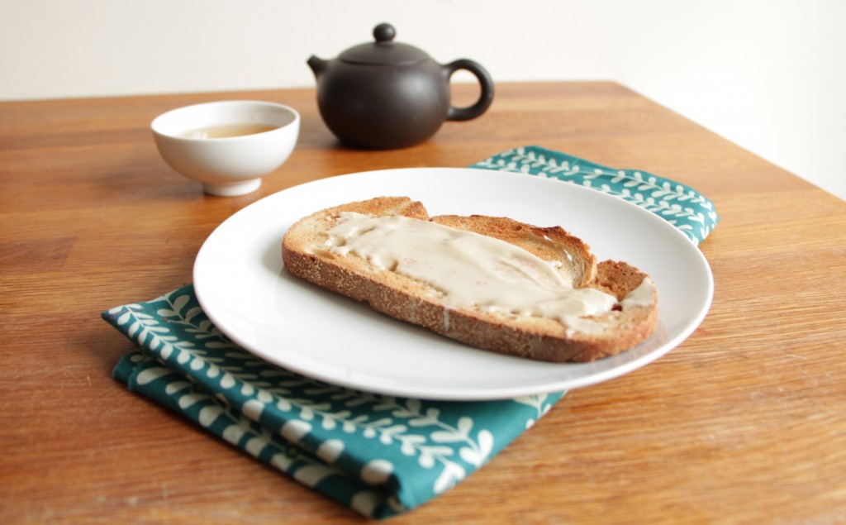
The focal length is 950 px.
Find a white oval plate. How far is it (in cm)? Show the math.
Pixel: (414, 350)
Endpoints: (198, 294), (710, 278)
Size in pixels = sqrt((710 - 198)^2 + (294 - 278)^2) = 512 px
Physical size: about 25.1 cm
Distance = focal length * physical size / size in pixels = 950 * 25.1 / 512 = 46.6 cm
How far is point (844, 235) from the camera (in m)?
0.562
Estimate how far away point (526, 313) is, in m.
0.428
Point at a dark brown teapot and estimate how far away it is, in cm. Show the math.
Pixel: (391, 93)
Endpoints: (318, 92), (492, 93)
Size in pixels = sqrt((492 - 318)^2 + (93 - 92)^2) = 174 px
Physical size: about 12.7 cm
Distance = focal length * physical size / size in pixels = 950 * 12.7 / 174 = 69.3 cm
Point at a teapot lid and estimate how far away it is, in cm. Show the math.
Pixel: (383, 50)
Endpoints: (339, 55), (428, 55)
Size in pixels = 428 - 339 = 89 px
Physical size: about 6.6 cm
Distance = focal length * physical size / size in pixels = 950 * 6.6 / 89 = 70.4 cm
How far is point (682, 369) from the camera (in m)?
0.442
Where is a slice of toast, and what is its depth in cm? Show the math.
Pixel: (472, 318)
Endpoints: (284, 245), (655, 321)
Size in pixels = sqrt((655 - 284)^2 + (321 - 245)^2) = 379 px
Physical size: about 18.0 cm
Distance = focal length * physical size / size in pixels = 950 * 18.0 / 379 = 45.1 cm
